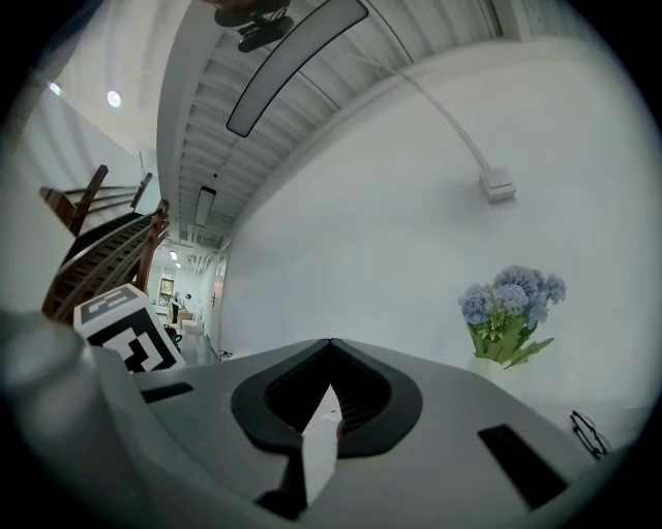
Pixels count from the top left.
1. distance camera point (450,363)
Answer in a sentence.
It's roughly 12.2 inches from the lens.
2. Which one is more in the foreground, point (453,311) or point (246,251)? Tell me briefly.
Point (453,311), by the look of it.
3. Report the depth value at point (374,135). Tell me briefly.
Somewhere near 26.0 inches.
